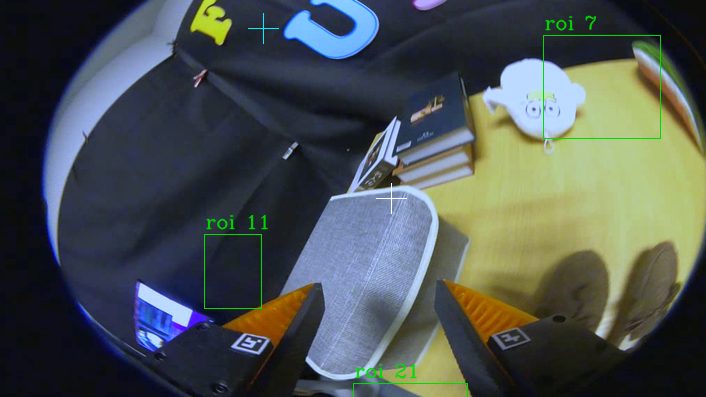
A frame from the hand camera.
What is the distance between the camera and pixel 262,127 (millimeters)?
Roughly 1027 mm.

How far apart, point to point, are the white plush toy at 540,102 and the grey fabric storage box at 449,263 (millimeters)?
Roughly 325 mm.

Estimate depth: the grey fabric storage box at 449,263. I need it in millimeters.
Roughly 280 mm.

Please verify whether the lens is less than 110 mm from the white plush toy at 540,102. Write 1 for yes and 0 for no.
0

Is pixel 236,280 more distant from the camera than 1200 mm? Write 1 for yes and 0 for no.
0

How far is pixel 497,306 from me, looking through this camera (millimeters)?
Roughly 91 mm.

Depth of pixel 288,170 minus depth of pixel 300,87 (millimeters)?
Roughly 271 mm.

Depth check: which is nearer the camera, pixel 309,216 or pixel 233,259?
Pixel 233,259.

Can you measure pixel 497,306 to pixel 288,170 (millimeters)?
Roughly 1076 mm.

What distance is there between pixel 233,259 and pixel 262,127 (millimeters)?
Roughly 725 mm.

